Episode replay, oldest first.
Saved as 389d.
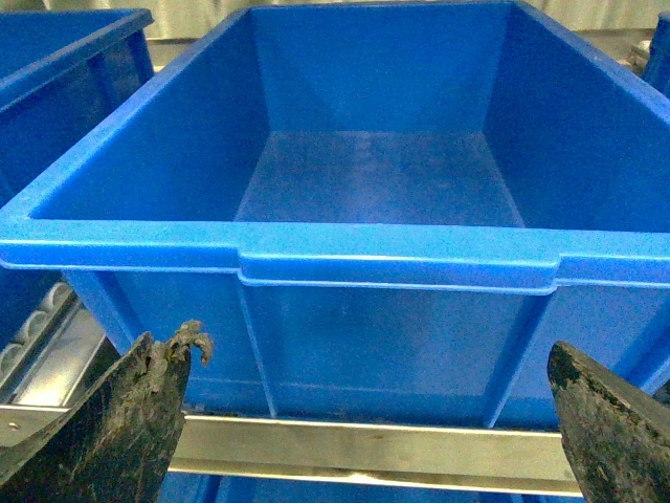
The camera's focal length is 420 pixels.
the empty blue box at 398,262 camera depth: 149mm
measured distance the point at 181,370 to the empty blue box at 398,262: 83mm
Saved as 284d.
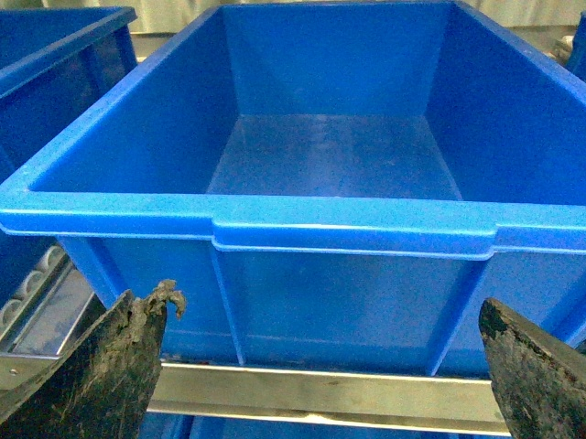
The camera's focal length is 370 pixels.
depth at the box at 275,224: 149mm
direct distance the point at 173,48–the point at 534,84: 318mm
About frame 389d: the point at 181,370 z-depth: 94mm
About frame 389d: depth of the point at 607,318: 185mm
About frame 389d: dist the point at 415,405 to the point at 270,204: 304mm
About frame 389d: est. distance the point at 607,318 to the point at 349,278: 123mm
